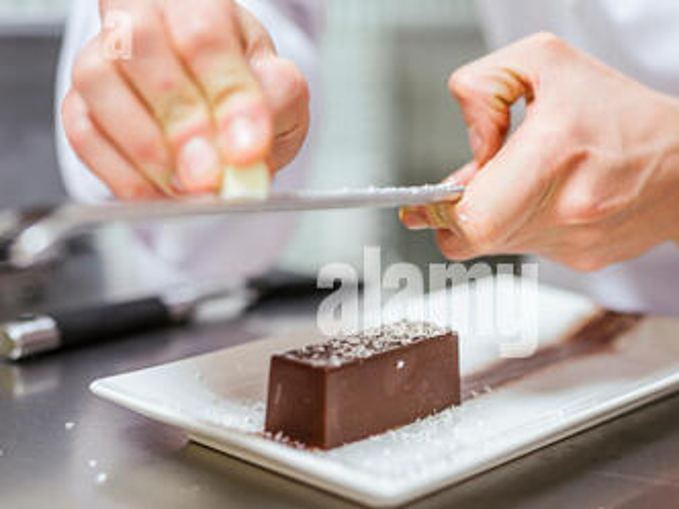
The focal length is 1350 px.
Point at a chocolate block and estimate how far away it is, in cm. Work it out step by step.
Pixel: (363, 383)
Endpoints: (268, 409), (459, 356)
Size in pixels = sqrt((459 - 268)^2 + (409 - 356)^2) = 198 px
Real size: about 7.3 cm
Distance from the camera = focal length * real size / size in pixels = 1350 * 7.3 / 198 = 49.8 cm
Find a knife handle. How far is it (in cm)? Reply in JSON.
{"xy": [76, 328], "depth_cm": 64.2}
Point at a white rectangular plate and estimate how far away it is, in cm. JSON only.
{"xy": [448, 432], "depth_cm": 50.7}
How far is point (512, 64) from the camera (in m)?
0.59
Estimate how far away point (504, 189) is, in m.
0.54
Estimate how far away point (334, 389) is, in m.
0.49
